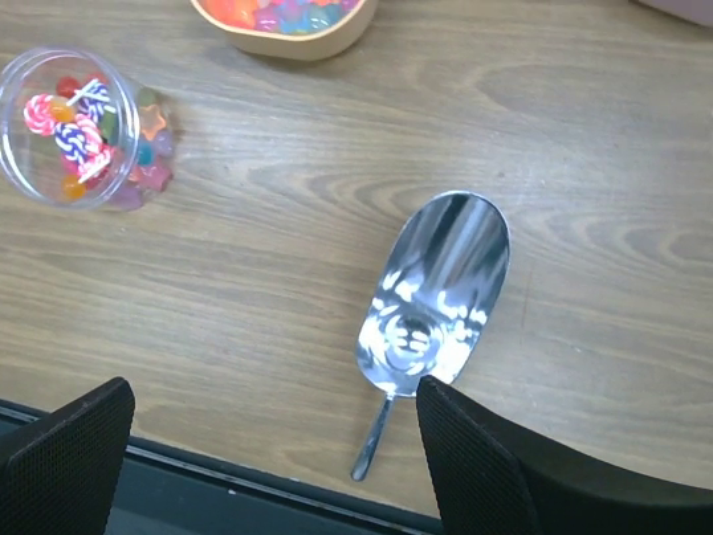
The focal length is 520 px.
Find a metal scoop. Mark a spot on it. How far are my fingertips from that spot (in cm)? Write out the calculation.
Where the fingertips would meet: pixel (271, 389), depth ≈ 14.9 cm
Metal scoop: pixel (440, 284), depth ≈ 24.6 cm
Ahead = object depth - fingertip depth = 24.6 - 14.9 = 9.7 cm
Right of the fingertips ≈ 7.6 cm
Down from the fingertips ≈ -3.7 cm
Distance = sqrt(ahead^2 + right^2 + down^2) = sqrt(9.7^2 + 7.6^2 + (-3.7)^2) = 12.9 cm
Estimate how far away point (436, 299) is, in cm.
25.0
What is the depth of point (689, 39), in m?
0.263
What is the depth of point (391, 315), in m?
0.264
